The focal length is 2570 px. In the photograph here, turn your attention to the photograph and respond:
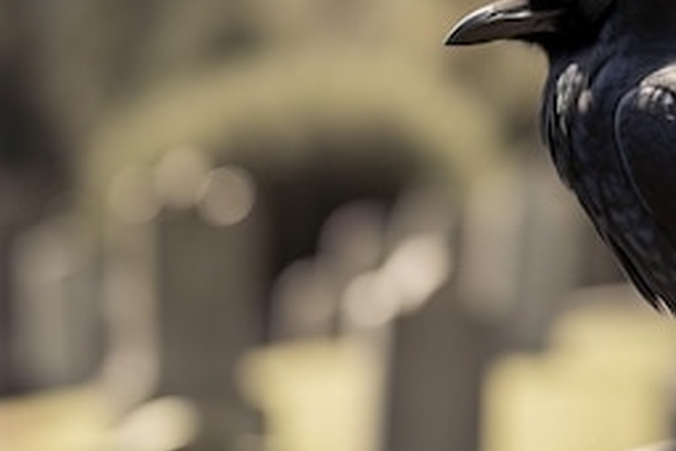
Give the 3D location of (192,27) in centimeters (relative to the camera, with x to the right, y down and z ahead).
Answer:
(-297, -403, 5264)

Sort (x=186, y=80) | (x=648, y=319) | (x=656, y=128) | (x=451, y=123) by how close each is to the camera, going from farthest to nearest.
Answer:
1. (x=186, y=80)
2. (x=451, y=123)
3. (x=648, y=319)
4. (x=656, y=128)

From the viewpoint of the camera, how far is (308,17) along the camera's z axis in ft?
159

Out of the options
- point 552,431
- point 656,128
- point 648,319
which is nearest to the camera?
point 656,128

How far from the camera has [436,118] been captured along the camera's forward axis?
95.1ft

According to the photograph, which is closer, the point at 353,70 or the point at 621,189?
the point at 621,189

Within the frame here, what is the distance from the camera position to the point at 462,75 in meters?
32.9

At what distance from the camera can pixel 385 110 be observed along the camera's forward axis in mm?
29210

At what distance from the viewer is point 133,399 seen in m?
18.1

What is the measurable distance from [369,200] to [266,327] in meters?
2.30

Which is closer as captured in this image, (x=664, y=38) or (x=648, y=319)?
(x=664, y=38)

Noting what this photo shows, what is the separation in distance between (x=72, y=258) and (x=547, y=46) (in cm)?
2018

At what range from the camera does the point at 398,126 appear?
95.7 ft

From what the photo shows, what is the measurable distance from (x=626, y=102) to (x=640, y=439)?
1166cm

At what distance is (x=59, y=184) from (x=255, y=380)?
30.8 meters

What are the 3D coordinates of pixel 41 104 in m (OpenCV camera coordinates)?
(-6.13, -2.49, 53.35)

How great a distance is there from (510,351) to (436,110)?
854cm

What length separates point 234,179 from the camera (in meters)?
18.0

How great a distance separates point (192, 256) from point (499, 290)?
5.26m

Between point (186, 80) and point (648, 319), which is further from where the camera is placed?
point (186, 80)

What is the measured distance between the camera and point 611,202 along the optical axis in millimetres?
4615

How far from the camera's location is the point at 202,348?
1760cm

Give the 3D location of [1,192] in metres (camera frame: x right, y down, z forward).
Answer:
(-6.71, -0.66, 51.49)
